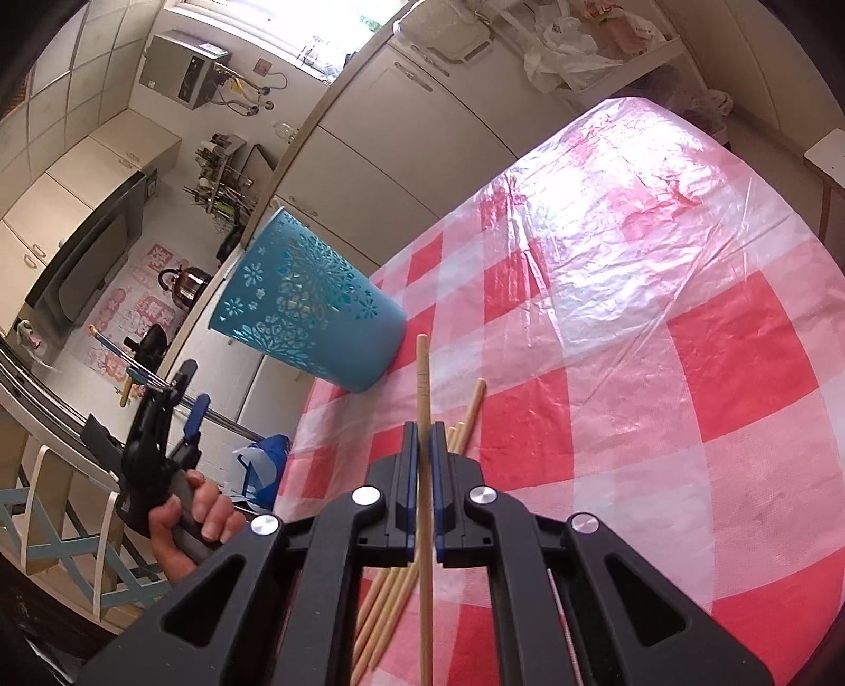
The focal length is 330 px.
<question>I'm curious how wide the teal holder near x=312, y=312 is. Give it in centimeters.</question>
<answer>10.5 centimetres</answer>
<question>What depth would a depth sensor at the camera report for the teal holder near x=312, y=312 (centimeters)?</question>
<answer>24.4 centimetres</answer>
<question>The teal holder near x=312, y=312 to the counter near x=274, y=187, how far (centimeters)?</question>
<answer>114.3 centimetres</answer>
